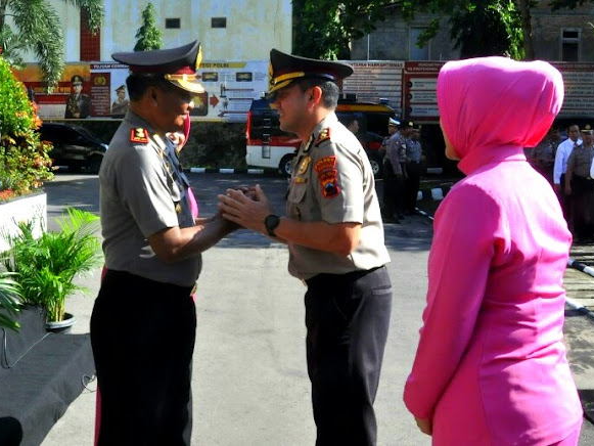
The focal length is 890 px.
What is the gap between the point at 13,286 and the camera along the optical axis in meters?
5.34

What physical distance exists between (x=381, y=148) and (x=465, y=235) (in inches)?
713

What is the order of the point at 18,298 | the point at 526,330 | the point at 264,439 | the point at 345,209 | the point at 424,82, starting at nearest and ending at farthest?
the point at 526,330
the point at 345,209
the point at 264,439
the point at 18,298
the point at 424,82

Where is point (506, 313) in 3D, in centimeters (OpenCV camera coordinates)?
(55, 24, 232)

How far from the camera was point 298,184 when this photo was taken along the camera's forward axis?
11.5 feet

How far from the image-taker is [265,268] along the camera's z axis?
36.1ft

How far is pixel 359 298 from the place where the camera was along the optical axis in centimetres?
343

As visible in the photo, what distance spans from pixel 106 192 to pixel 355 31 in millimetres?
19816

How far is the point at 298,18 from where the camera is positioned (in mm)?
37909

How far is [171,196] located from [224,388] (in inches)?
119

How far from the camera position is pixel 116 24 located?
38942mm

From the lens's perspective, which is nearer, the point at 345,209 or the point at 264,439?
the point at 345,209

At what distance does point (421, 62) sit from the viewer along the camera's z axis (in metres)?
27.0

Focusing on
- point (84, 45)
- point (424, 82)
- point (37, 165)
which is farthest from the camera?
point (84, 45)

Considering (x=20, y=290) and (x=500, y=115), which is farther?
(x=20, y=290)

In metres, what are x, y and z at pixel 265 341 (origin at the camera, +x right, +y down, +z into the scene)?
(-0.27, 0.99, 7.41)

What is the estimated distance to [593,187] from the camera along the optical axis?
13.8 metres

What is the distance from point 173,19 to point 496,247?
38.1 metres

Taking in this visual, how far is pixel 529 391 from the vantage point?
2294 mm

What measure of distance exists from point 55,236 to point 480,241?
5419 mm

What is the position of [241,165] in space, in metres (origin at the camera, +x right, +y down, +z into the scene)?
(-1.88, -1.97, 30.15)

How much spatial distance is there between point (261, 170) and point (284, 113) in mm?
25362

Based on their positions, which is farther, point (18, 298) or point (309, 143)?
point (18, 298)
